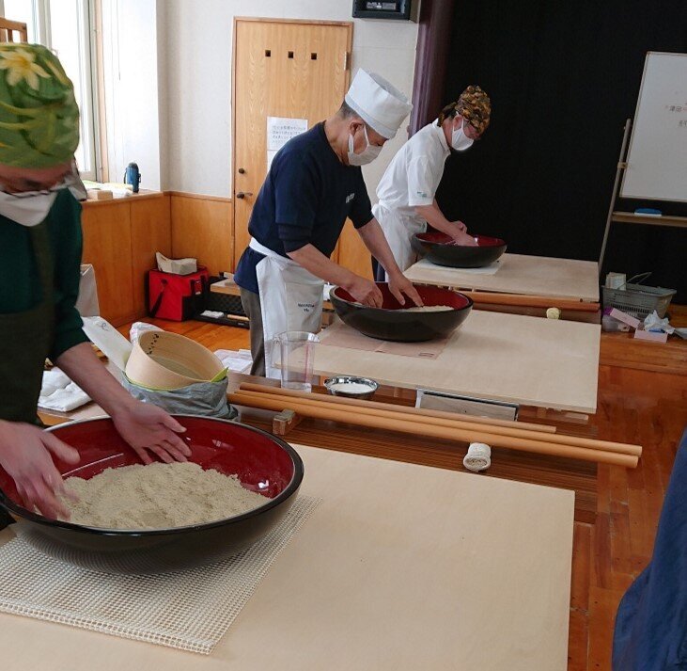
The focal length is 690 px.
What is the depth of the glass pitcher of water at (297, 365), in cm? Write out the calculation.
Opposite edges: (295, 331), (295, 390)
Actual size ≈ 14.6 cm
Size in the image = 390 − 331 = 59 px
Distance from the camera = focal length × actual size / size in the image = 690 × 14.6 / 59 = 170.7 cm
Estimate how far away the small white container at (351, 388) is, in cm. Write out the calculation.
Opposite edges: (323, 384), (377, 389)
Actual size ≈ 12.9 cm
Size in the image = √((377 − 323)² + (389 − 384)²) = 54 px
Distance from the camera = focal length × actual size / size in the image = 690 × 12.9 / 54 = 164.8 cm
